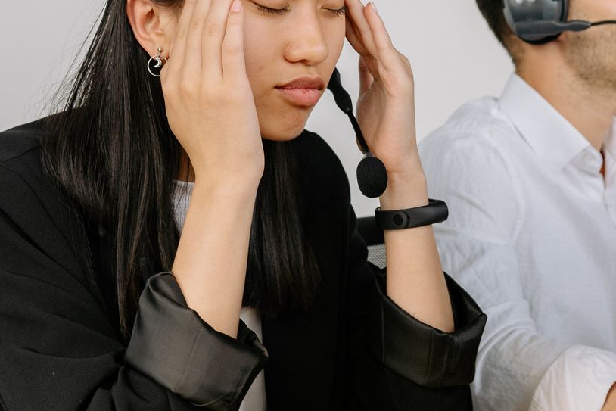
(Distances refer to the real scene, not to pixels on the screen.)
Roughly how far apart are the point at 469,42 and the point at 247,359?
2.70 meters

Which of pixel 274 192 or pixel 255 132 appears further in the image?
pixel 274 192

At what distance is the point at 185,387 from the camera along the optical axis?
1.00 meters

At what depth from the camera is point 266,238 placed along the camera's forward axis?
1.29 m

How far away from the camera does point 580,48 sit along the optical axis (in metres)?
1.89

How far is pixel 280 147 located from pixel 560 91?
0.70 metres

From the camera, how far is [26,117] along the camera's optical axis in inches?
105

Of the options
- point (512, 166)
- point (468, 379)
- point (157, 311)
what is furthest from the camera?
point (512, 166)

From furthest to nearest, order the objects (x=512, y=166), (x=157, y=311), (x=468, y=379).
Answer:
(x=512, y=166)
(x=468, y=379)
(x=157, y=311)

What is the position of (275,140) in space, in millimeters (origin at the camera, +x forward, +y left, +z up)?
(1271, 33, 66)

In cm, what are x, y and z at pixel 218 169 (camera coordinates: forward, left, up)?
(108, 8, 3)

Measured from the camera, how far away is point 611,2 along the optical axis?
6.26ft

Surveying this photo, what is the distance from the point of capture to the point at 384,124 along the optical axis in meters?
1.32

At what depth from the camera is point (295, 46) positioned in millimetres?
1165

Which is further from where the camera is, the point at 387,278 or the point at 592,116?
the point at 592,116

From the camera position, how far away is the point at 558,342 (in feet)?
4.62

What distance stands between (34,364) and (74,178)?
0.20 meters

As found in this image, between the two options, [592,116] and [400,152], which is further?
[592,116]

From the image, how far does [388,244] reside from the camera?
1.29 metres

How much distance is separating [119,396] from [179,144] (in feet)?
1.07

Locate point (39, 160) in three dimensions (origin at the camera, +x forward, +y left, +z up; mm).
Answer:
(1185, 254, 42)

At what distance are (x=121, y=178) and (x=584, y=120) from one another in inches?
37.0

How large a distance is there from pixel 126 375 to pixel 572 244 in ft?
2.99
